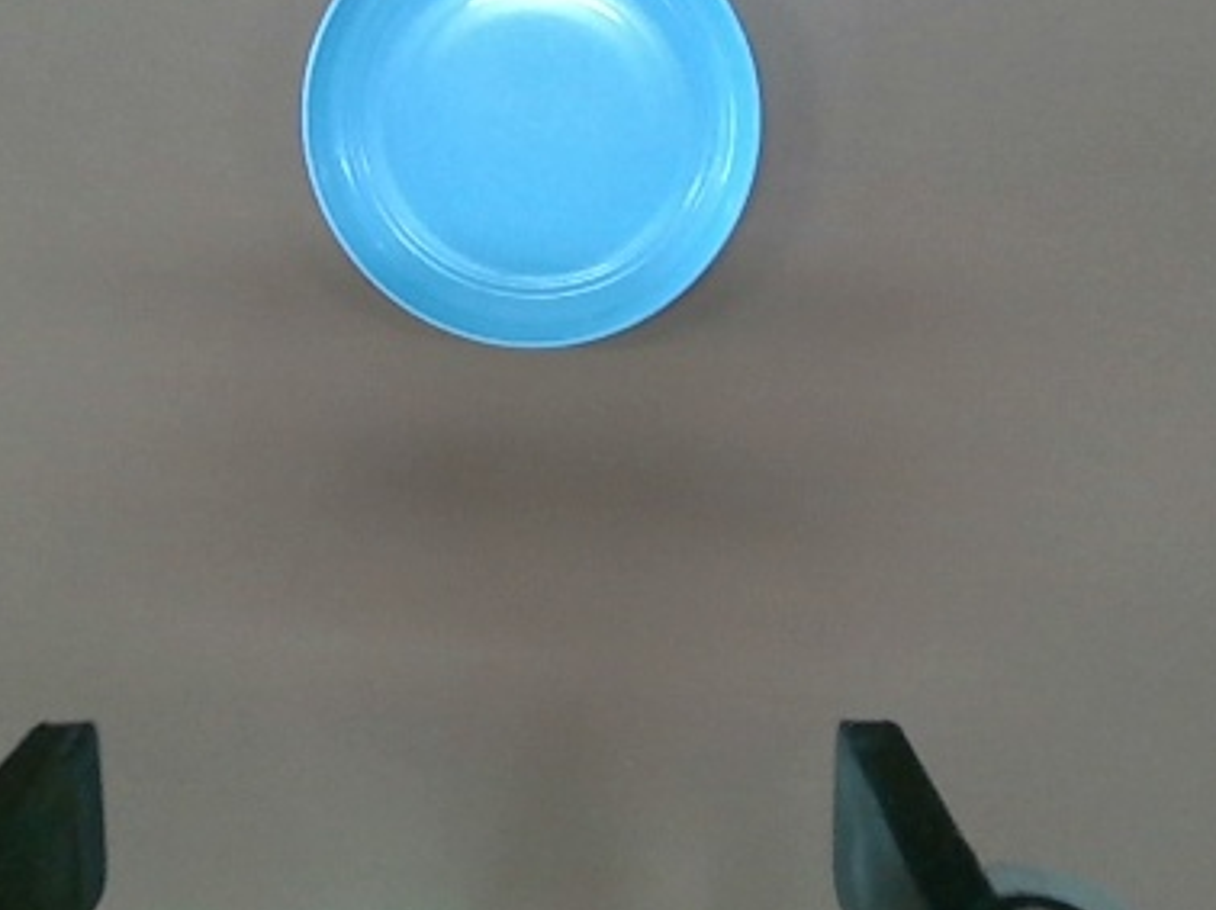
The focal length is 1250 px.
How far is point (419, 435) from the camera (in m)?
0.596
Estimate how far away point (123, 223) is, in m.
0.579
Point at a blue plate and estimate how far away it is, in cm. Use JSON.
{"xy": [529, 78], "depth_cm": 54.9}
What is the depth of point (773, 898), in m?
0.644
